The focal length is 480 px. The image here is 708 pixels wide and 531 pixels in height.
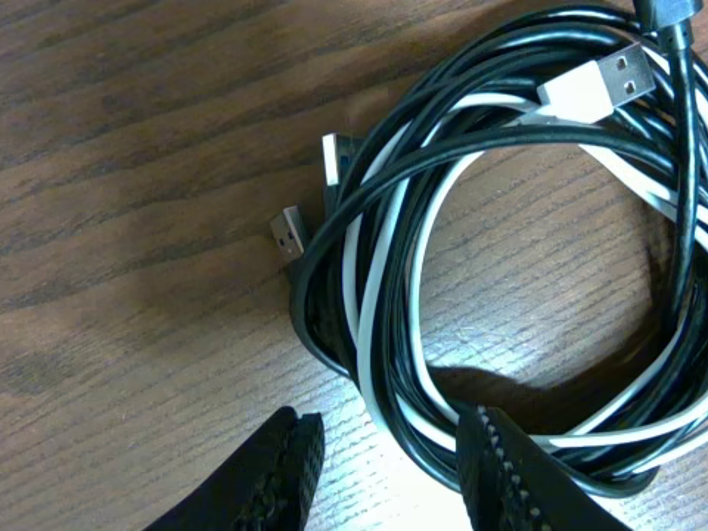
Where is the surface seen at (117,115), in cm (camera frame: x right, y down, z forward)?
(-6.1, -3.9, 12.8)

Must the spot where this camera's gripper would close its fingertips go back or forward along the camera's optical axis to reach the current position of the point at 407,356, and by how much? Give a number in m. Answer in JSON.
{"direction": "forward", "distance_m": 0.028}

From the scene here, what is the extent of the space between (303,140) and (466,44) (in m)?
0.049

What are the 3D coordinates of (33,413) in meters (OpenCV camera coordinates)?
(-0.087, 0.040, 0.137)

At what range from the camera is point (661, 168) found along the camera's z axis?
0.112 meters

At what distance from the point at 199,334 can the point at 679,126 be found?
133 millimetres

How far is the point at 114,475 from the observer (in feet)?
0.457

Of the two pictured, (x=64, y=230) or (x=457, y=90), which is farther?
(x=64, y=230)

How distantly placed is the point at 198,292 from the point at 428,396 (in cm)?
6.8

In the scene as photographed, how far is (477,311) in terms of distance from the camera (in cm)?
13.7

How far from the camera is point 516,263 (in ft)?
0.445

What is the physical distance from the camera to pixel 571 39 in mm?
111

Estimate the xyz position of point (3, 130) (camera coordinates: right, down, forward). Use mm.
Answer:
(-89, -34, 128)

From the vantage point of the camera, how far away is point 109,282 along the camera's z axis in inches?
5.24

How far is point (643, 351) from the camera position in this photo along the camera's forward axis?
0.140 m

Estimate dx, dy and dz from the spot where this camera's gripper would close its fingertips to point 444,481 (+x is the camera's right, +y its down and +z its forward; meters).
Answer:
(0.017, 0.022, 0.027)

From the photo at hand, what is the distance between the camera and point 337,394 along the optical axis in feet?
0.454

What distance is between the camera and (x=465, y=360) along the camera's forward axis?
0.454ft

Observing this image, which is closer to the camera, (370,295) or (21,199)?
(370,295)

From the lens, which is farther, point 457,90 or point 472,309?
point 472,309

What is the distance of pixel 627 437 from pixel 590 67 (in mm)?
93

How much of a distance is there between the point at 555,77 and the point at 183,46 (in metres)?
0.093

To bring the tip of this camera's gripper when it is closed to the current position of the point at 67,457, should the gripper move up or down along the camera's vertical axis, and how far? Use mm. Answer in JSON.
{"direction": "down", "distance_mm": 20}

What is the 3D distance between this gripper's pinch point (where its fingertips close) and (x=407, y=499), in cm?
6.1

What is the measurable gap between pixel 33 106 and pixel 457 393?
0.137 meters
